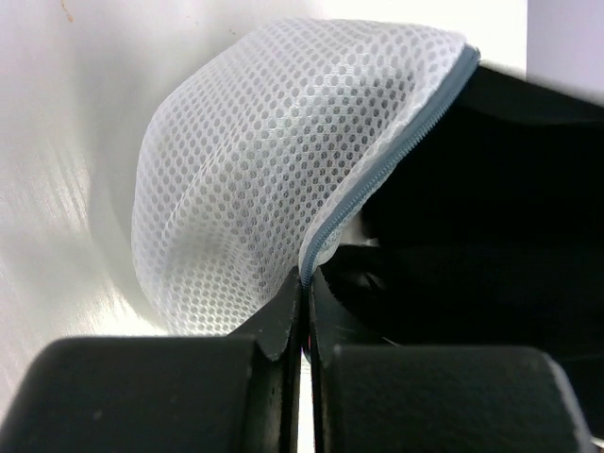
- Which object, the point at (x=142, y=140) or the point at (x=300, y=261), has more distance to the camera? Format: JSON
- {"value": "point at (x=142, y=140)"}
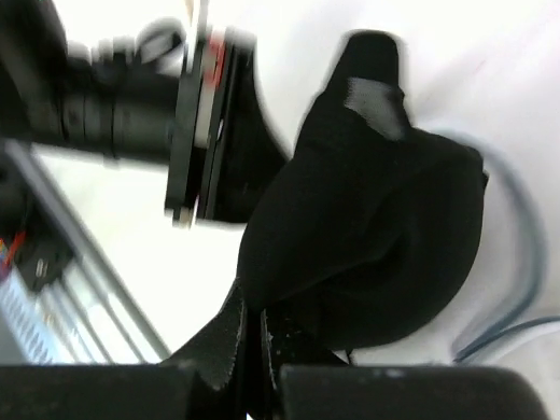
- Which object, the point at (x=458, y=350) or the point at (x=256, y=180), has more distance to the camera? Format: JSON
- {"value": "point at (x=458, y=350)"}
